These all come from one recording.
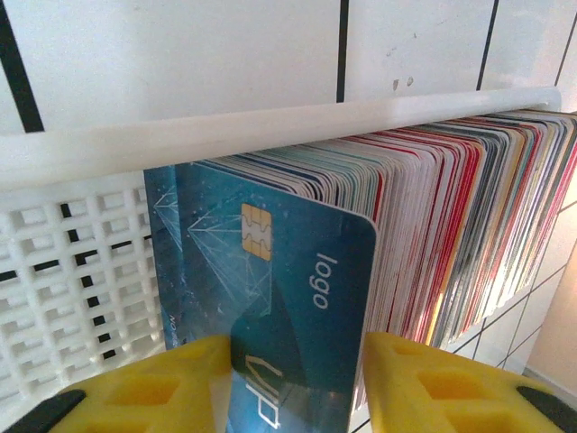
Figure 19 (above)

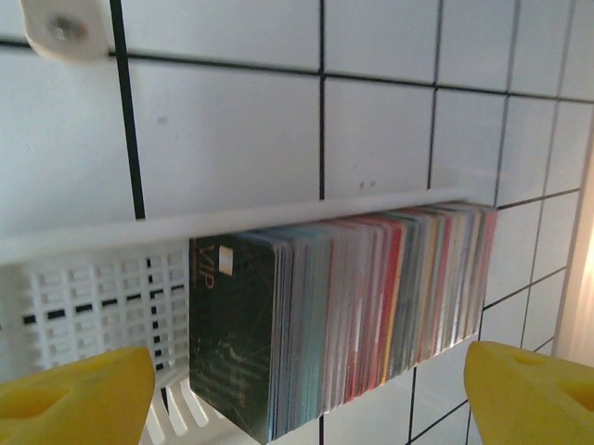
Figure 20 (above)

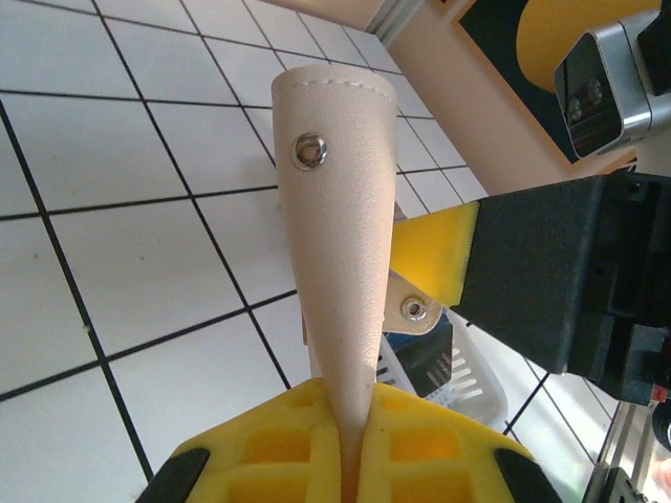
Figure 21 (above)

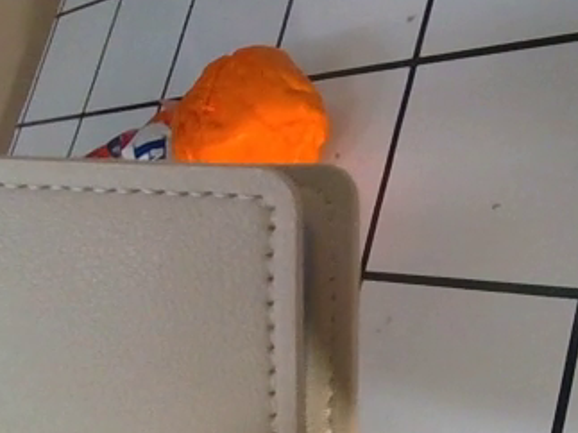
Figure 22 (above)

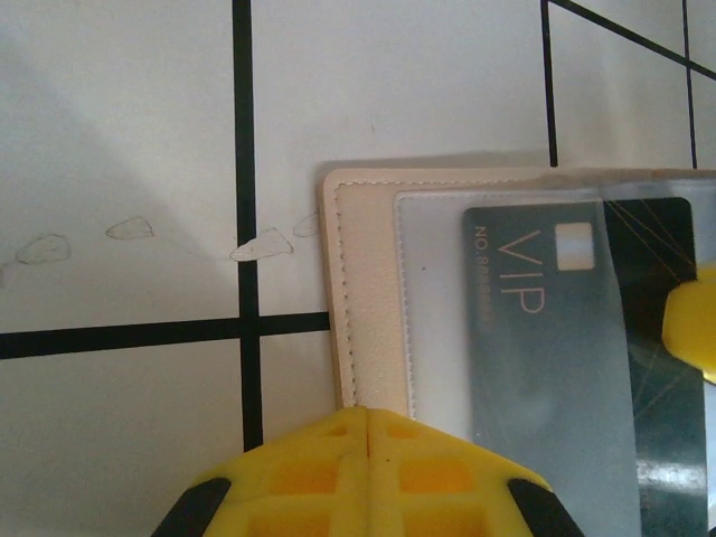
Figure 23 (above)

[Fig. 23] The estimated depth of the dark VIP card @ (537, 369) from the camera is 11.1 cm.
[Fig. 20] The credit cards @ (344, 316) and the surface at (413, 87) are 16.2 cm apart.
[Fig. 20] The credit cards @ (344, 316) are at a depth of 15.9 cm.
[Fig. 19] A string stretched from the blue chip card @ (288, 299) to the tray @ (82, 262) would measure 6.4 cm.
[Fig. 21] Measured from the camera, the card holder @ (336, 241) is 7.2 cm away.
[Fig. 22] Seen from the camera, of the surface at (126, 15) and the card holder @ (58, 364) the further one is the surface at (126, 15).
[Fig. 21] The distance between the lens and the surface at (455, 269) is 12.9 cm.
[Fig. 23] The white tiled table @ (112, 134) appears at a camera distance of 7.6 cm.
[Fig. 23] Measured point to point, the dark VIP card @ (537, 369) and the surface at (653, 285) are 3.7 cm apart.
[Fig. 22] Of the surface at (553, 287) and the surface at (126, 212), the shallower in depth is the surface at (126, 212).
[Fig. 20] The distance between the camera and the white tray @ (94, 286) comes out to 14.9 cm.
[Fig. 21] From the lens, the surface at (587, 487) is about 42.3 cm away.
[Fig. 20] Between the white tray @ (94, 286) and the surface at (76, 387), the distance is 9.0 cm.
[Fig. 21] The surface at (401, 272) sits 14.4 cm from the camera.
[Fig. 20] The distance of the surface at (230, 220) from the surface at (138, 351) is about 6.0 cm.
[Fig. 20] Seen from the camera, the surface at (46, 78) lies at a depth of 13.0 cm.
